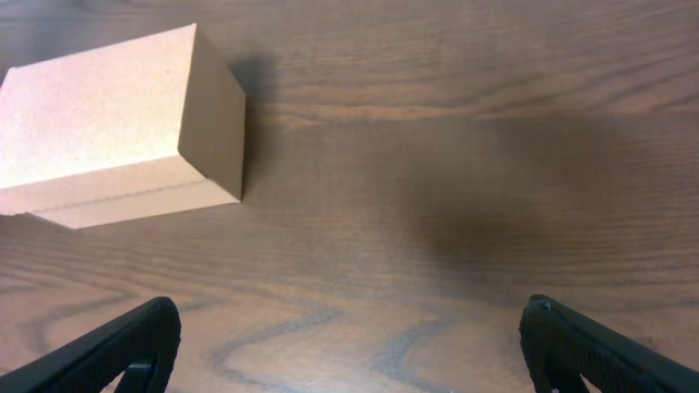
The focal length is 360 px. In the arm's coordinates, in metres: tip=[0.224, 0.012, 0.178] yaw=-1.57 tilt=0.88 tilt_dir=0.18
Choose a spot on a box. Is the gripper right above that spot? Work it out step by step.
Box: at (122, 112)
Spot straight below the gripper: (399, 347)
Gap right in the image ~ -0.200 m
Gap up in the image ~ 0.165 m
Image right, in the arm's axes = (cos(yaw), sin(yaw)) = (cos(-1.57), sin(-1.57)) = (0.001, -1.000)
Image up, in the arm's axes = (-sin(yaw), cos(yaw)) = (1.000, 0.001)
Move = gap right * image right + gap up * image up = -0.200 * (0.001, -1.000) + 0.165 * (1.000, 0.001) = (0.165, 0.200) m
New position = tip + move = (0.224, 0.012) + (0.165, 0.200) = (0.389, 0.212) m
Length of the move = sqrt(0.165**2 + 0.200**2) = 0.259 m
Lined up (within 0.02 m)? 0.259 >= 0.02, so no
